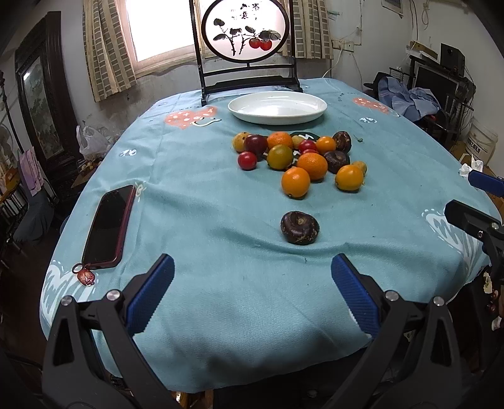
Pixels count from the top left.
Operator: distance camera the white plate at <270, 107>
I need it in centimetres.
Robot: Around 51 cm.
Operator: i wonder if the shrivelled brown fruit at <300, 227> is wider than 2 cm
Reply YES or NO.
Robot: YES.
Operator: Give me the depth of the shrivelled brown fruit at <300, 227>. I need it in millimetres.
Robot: Around 195 mm.
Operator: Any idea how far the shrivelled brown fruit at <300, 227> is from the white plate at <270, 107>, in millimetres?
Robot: Around 427 mm.
